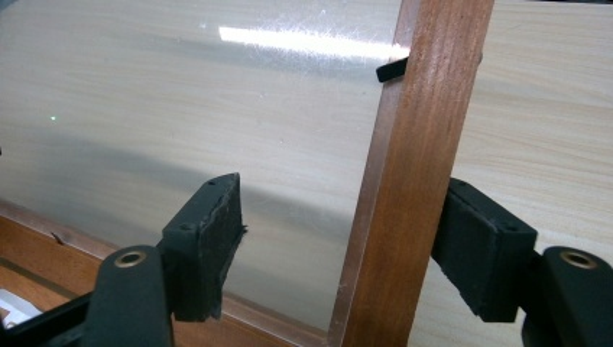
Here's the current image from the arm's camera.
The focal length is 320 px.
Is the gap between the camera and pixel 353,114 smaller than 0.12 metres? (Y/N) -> N
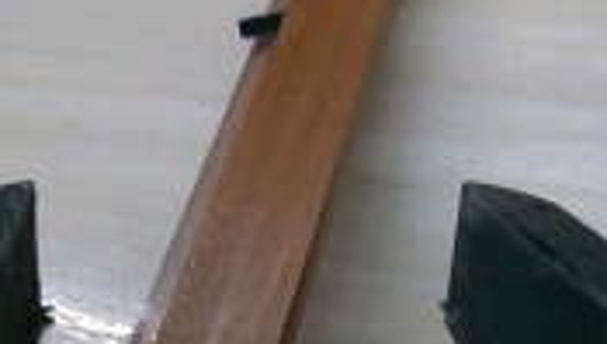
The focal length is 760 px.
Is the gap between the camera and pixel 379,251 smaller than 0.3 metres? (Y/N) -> Y
